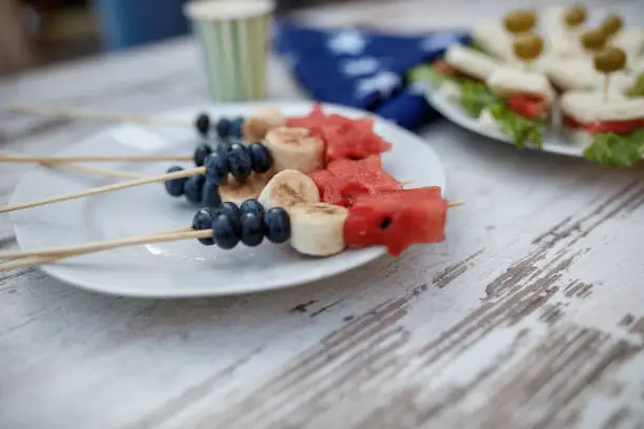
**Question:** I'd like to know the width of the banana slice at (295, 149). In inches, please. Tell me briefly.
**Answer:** In reality, the banana slice at (295, 149) is 1.0 inches wide.

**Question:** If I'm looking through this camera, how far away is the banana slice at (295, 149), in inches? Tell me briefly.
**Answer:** The depth of the banana slice at (295, 149) is 22.6 inches.

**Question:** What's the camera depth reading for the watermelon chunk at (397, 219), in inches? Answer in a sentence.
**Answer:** The depth at the watermelon chunk at (397, 219) is 19.4 inches.

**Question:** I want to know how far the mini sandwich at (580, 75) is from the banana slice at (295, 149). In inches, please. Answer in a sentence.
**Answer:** Going straight from the mini sandwich at (580, 75) to the banana slice at (295, 149) covers 8.5 inches.

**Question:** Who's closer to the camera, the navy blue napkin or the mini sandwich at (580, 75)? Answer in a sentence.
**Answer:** In the depth comparison of the navy blue napkin and the mini sandwich at (580, 75), the closer one is the mini sandwich.

